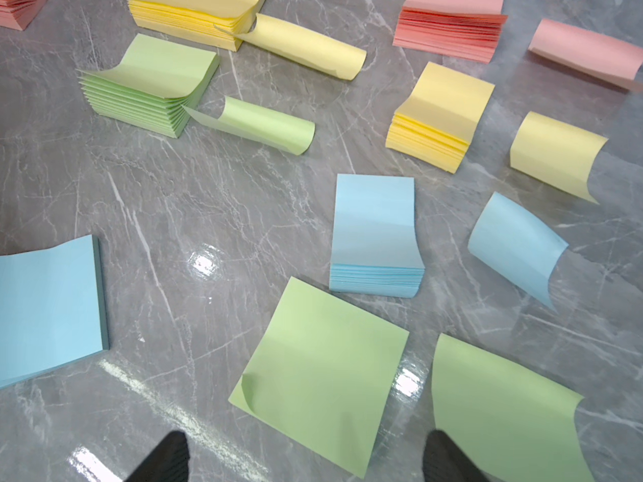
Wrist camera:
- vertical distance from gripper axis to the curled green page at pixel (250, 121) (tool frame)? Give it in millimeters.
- Up: 56 mm.
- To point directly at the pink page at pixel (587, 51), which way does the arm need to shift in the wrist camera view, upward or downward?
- Up.
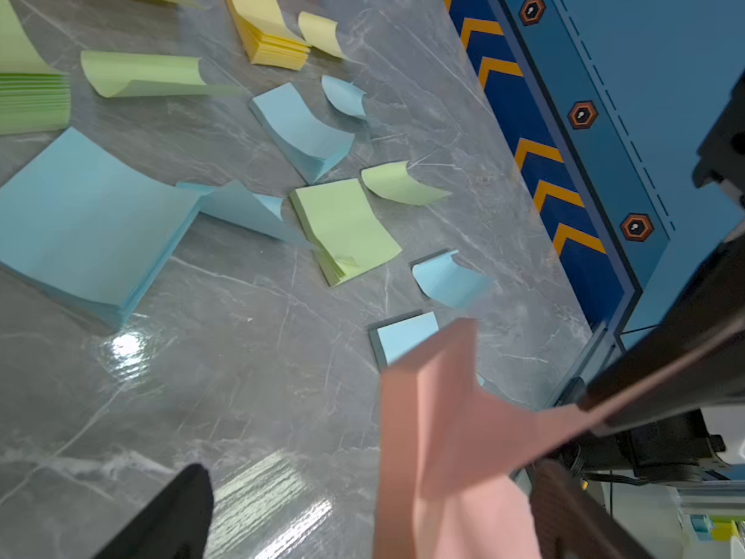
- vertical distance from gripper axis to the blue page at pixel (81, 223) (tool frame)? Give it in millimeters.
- Up: 8 mm.
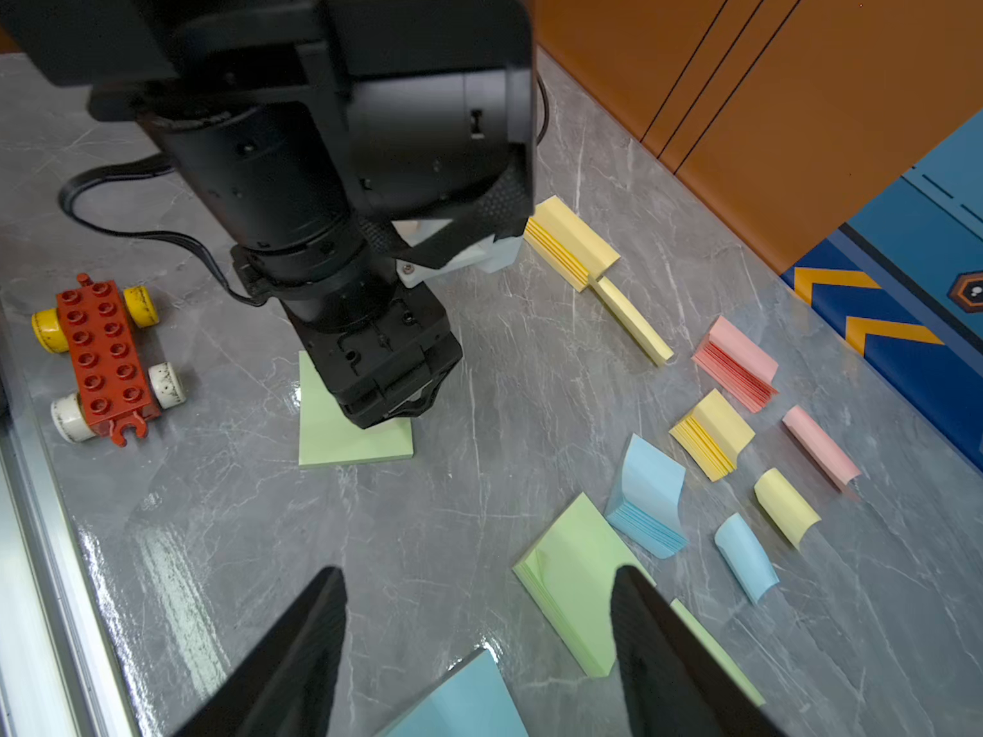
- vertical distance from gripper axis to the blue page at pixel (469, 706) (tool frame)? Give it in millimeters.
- Down: 194 mm.
